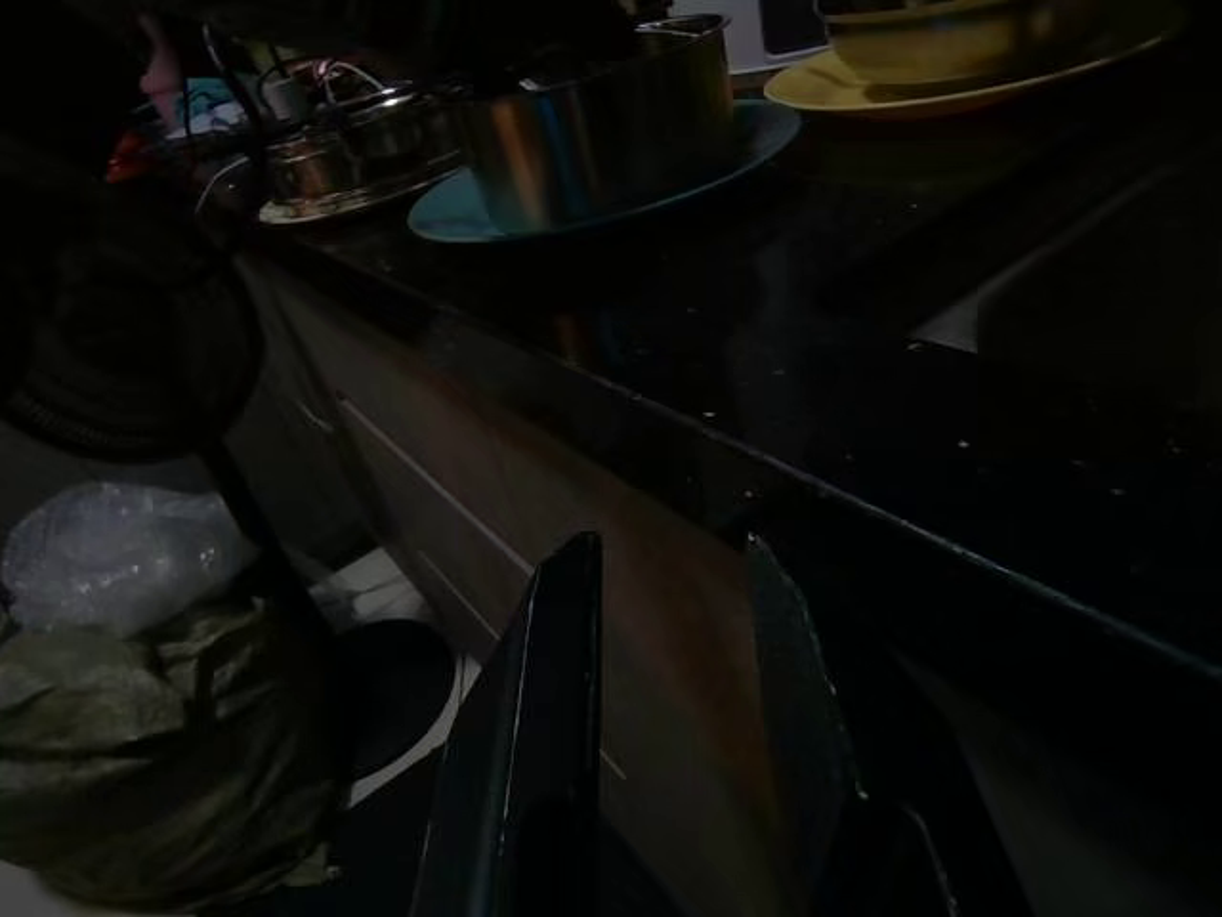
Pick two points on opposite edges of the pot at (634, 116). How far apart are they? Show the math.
Physical span ≈ 13.0 cm
Opposite edges: (476, 178), (727, 81)
Apparent span = √((727 - 476)² + (178 - 81)²) = 269 px
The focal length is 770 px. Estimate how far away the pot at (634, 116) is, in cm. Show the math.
Depth = focal length · physical span / apparent span = 770 · 13.0 / 269 = 37.2 cm
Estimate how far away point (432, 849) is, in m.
0.066
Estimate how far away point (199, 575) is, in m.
1.020
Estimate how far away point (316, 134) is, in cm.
53.0
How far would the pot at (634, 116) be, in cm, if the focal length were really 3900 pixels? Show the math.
Depth = focal length · physical span / apparent span = 3900 · 13.0 / 269 = 188.5 cm
